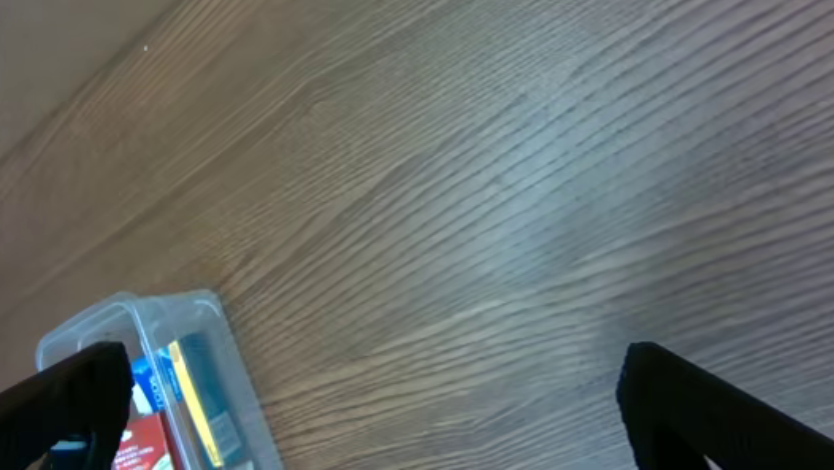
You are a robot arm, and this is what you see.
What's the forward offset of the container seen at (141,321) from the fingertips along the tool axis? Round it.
That'd be 9 in.
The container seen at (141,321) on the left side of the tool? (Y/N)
Y
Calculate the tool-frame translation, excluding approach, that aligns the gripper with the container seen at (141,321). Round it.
Move 7 in to the left and 7 in down.
